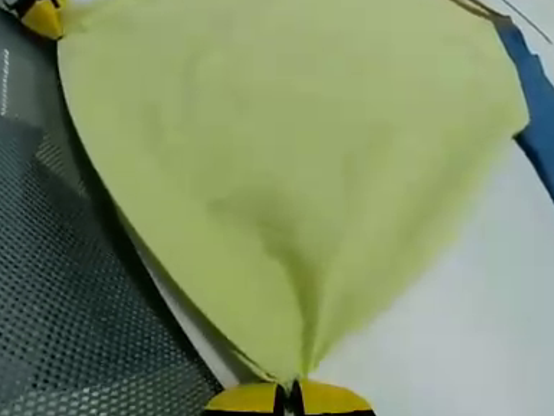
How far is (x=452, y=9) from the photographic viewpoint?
0.783 ft

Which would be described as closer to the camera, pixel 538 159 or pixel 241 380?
pixel 241 380

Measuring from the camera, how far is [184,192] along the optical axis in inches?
5.72

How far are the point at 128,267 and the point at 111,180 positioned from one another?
0.157ft

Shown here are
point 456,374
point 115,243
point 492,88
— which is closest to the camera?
point 456,374

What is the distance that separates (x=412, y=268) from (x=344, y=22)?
0.627 ft

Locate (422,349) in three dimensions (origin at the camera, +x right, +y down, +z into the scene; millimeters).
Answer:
(68, 64, 119)

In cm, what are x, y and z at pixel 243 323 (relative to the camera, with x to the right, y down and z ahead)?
(-1.4, 4.8, 12.1)

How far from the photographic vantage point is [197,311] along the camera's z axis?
125 mm

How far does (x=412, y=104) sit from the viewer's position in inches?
6.83

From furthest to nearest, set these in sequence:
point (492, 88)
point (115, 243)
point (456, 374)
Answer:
point (492, 88), point (115, 243), point (456, 374)

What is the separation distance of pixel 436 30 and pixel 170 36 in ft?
0.727

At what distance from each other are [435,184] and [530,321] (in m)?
0.102

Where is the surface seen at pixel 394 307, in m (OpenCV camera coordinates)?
(0.054, 0.045, 0.127)

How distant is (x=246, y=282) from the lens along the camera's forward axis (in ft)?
0.422

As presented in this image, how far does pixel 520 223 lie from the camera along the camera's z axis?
0.146m

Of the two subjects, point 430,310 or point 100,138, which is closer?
point 430,310

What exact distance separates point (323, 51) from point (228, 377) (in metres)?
0.203

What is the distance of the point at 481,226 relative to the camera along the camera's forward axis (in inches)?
5.68

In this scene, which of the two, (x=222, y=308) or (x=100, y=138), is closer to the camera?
(x=222, y=308)

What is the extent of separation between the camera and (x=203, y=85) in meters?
0.173

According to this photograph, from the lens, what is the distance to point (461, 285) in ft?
0.431

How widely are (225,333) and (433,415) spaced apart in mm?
108
